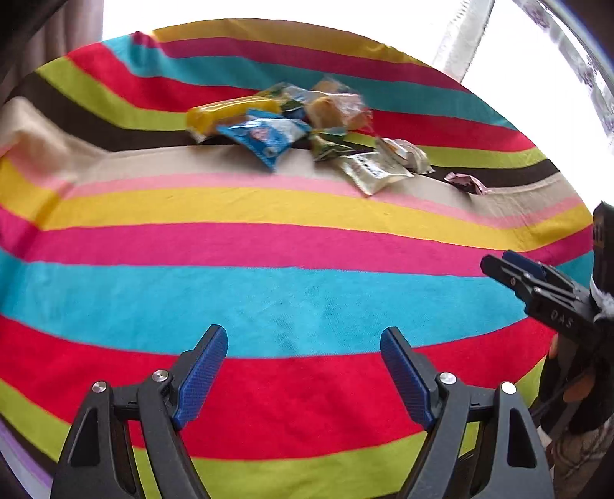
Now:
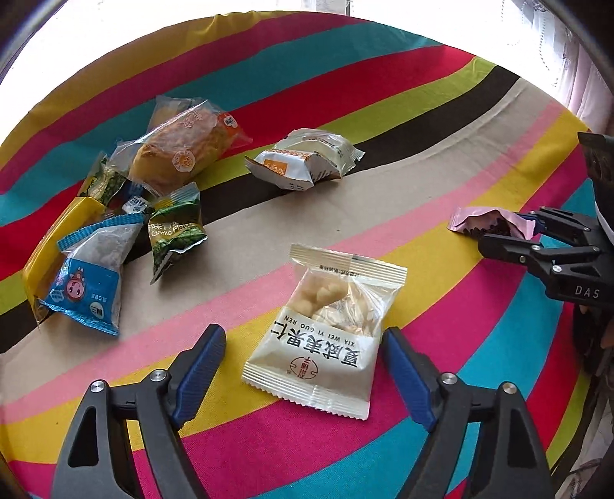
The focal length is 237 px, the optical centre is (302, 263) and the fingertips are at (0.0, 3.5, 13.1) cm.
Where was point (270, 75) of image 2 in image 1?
[399, 100]
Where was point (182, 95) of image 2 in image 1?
[344, 81]
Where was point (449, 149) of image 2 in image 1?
[486, 195]
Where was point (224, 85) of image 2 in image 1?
[370, 90]
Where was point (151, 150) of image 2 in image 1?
[330, 102]
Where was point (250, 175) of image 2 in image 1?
[370, 148]
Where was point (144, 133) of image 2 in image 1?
[310, 88]
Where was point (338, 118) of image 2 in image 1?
[428, 146]
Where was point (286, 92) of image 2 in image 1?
[404, 115]
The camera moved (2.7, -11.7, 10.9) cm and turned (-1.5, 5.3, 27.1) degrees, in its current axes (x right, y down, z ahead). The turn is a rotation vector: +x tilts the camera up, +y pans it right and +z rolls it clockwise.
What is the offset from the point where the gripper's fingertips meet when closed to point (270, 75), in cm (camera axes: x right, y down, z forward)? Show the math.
In image 1: (399, 100)
Lens distortion: too large to triangulate
Depth ≈ 21.0 cm
Right of the camera ≈ -3.8 cm
Down from the camera ≈ -22.0 cm
From the fingertips = (right, down, depth) − fingertips = (-3.8, -22.0, 21.0) − (0.0, 3.5, 13.1) = (-3.8, -25.5, 7.9) cm
Would the fingertips close on that exact spot? no
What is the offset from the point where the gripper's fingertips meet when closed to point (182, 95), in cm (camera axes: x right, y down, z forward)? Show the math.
In image 1: (344, 81)
Lens distortion: too large to triangulate
Depth ≈ 19.0 cm
Right of the camera ≈ -13.6 cm
Down from the camera ≈ -19.0 cm
From the fingertips = (right, down, depth) − fingertips = (-13.6, -19.0, 19.0) − (0.0, 3.5, 13.1) = (-13.6, -22.5, 5.9) cm
Would the fingertips close on that exact spot? no
